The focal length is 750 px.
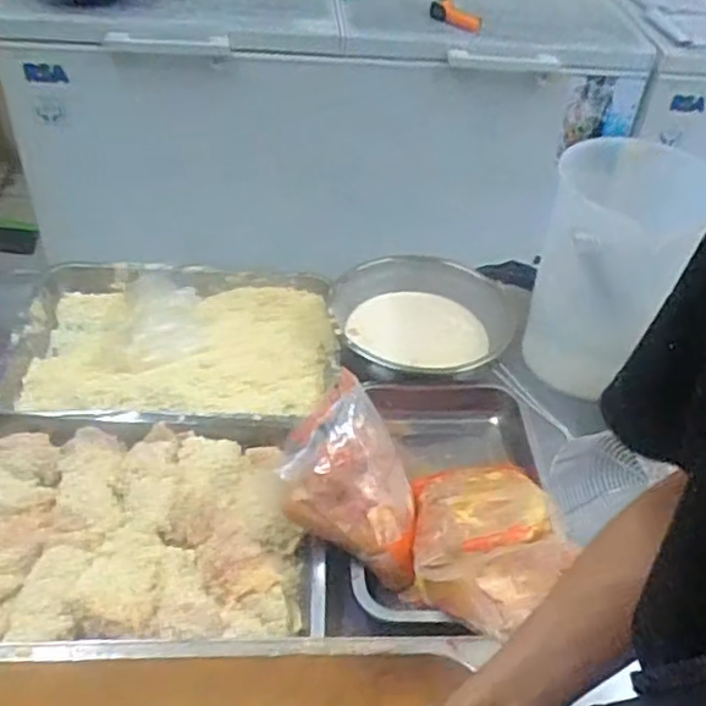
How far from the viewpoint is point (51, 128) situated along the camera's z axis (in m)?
2.03

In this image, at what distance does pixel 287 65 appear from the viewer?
6.238ft

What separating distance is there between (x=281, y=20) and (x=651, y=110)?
0.90 m

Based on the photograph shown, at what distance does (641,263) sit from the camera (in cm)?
83.0

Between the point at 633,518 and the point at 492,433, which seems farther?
the point at 492,433

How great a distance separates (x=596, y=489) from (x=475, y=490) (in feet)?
0.40

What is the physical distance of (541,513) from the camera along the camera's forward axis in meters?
0.69

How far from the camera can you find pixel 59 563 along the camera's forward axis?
67.5cm

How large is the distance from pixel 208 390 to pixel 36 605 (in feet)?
0.95

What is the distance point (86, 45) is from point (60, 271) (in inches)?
39.04

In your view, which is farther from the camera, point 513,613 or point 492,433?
point 492,433

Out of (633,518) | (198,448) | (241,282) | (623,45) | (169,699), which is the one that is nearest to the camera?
(633,518)

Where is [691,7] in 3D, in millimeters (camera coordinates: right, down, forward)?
(828, -840, 1840)

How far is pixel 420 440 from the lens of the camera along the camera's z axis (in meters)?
0.87

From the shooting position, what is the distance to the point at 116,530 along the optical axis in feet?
2.34

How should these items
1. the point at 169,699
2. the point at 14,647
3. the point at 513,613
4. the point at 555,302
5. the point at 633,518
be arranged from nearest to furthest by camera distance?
the point at 633,518 → the point at 14,647 → the point at 169,699 → the point at 513,613 → the point at 555,302

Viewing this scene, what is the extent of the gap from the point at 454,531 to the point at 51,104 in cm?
170.6

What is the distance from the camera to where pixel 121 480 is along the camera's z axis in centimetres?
75.2

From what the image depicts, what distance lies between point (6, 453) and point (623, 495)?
2.020 feet

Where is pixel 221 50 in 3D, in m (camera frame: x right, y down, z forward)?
(-0.316, -0.728, 1.855)

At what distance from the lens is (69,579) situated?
661mm

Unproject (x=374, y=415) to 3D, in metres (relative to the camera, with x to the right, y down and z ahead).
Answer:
(0.021, 0.061, 0.716)

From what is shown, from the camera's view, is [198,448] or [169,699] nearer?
[169,699]
